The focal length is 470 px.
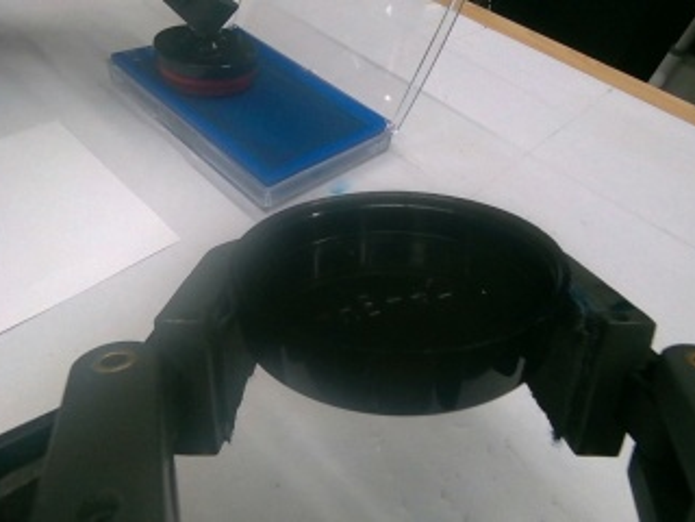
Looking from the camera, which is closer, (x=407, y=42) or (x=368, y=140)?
(x=368, y=140)

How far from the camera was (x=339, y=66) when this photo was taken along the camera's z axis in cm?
31.7

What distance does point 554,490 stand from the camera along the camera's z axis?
148mm

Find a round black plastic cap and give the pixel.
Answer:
(398, 299)

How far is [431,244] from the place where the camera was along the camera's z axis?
12.4 centimetres

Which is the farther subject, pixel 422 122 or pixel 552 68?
pixel 552 68

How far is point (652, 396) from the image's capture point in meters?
0.068

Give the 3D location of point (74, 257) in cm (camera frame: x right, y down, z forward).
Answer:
(-10.4, -0.1, 17.8)

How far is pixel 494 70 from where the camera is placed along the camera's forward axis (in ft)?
1.158

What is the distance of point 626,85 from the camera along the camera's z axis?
41.8 cm

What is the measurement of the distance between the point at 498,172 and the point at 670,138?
0.154 m

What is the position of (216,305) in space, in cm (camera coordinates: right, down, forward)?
(-2.2, 0.7, 7.7)

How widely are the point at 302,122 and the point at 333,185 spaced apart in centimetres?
3.7

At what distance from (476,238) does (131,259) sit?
0.132m

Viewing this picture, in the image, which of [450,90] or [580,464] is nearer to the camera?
[580,464]

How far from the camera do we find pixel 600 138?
0.308m

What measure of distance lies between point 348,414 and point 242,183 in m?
0.114

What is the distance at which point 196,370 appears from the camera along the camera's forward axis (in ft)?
0.232
